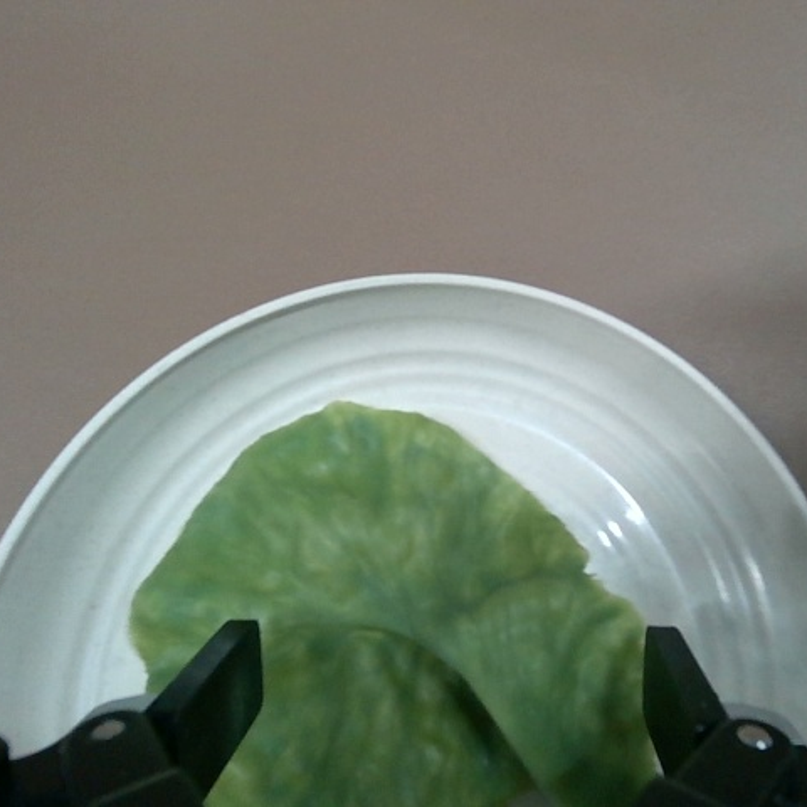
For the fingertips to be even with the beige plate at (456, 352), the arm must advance 0.03 meters.
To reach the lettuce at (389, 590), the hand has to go left.
